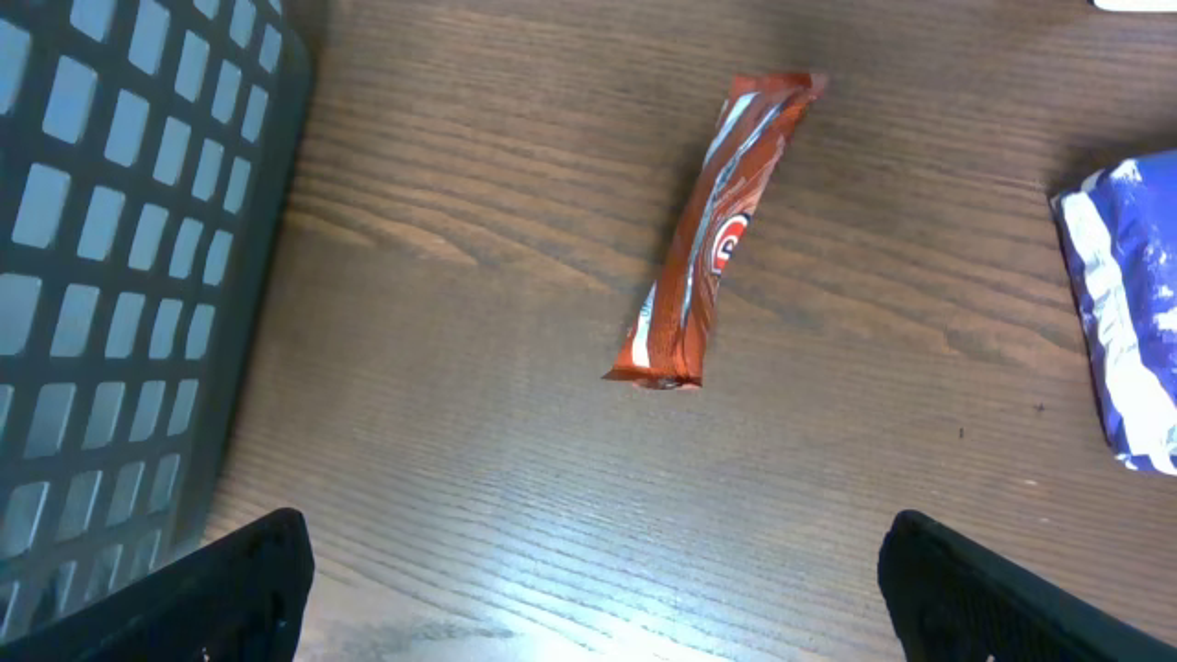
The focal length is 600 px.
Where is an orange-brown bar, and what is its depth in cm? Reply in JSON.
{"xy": [659, 359], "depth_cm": 26.8}
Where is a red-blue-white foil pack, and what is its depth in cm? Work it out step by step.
Location: (1117, 214)
Endpoints: (1115, 168), (1115, 453)
Apparent span = 453 - 168 = 285 px
Real span ≈ 13.3 cm
Distance = focal length · real span / apparent span = 600 · 13.3 / 285 = 28.0 cm
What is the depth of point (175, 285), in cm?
26.3
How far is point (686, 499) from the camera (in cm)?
30.4
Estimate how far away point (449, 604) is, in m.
0.314
